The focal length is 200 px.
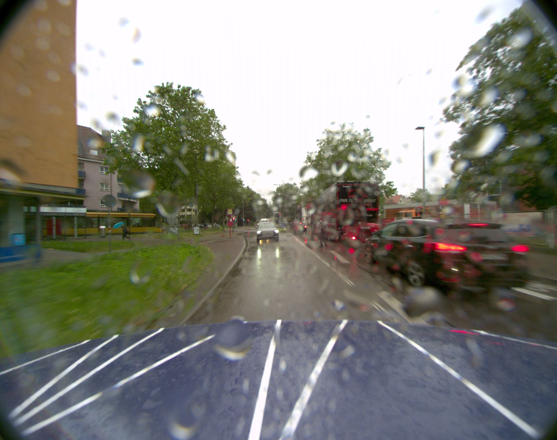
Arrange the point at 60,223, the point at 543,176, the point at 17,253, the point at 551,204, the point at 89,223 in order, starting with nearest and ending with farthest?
the point at 17,253 → the point at 551,204 → the point at 543,176 → the point at 60,223 → the point at 89,223

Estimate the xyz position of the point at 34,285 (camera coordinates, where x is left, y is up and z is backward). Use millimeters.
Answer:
(4781, -1229, -3810)

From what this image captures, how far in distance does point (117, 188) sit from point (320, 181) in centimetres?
3514

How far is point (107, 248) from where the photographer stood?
1149cm

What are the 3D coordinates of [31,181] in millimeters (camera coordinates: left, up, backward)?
(9746, 1605, -7682)

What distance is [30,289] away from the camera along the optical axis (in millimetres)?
3936

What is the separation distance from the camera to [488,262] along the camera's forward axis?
3.58 meters

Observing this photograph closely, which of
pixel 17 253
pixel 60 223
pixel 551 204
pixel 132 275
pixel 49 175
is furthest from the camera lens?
pixel 60 223

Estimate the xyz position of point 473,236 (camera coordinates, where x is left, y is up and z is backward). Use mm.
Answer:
(-3764, -282, -3797)

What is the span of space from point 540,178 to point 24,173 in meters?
24.0

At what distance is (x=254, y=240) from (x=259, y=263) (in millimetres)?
9756

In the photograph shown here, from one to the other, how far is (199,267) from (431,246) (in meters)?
6.19

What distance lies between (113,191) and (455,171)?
44668 mm

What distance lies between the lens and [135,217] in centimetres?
2468

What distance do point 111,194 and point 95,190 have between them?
6.30 ft

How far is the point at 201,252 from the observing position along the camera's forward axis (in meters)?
8.50

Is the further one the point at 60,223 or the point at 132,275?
the point at 60,223

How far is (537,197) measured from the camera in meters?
10.2

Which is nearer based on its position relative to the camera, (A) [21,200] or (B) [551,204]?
(A) [21,200]

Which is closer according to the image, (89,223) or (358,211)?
(358,211)

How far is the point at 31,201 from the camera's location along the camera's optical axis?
8.09 metres

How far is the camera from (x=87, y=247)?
11337 millimetres

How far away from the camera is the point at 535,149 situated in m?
9.04
